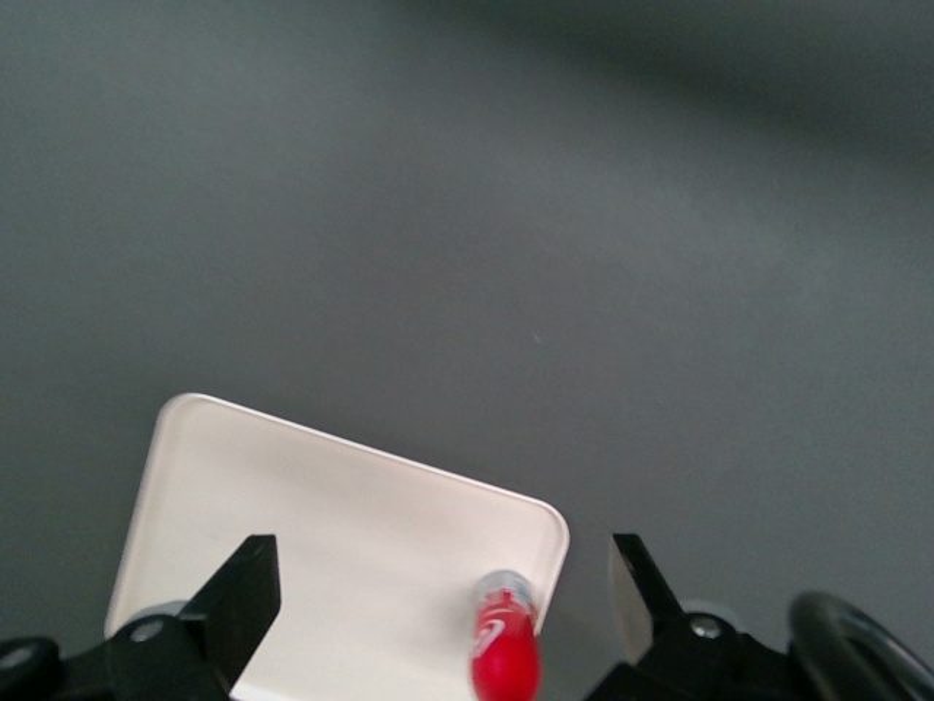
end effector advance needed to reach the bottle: 0.213 m
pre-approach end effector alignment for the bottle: Right by 0.030 m; down by 0.190 m
